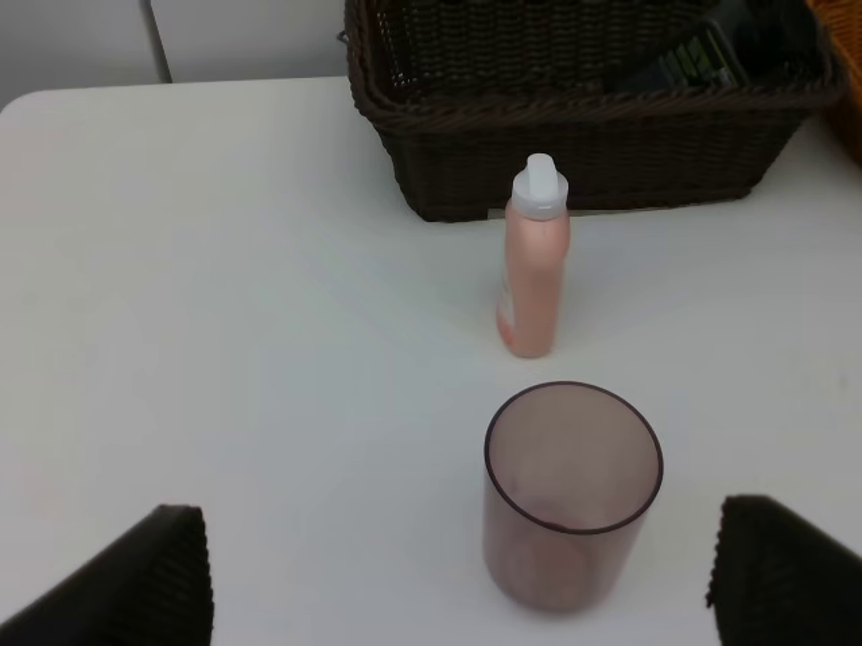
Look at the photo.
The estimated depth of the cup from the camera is 36.9 centimetres.
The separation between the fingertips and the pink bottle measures 29.9 centimetres.
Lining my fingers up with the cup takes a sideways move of 5.9 centimetres right.
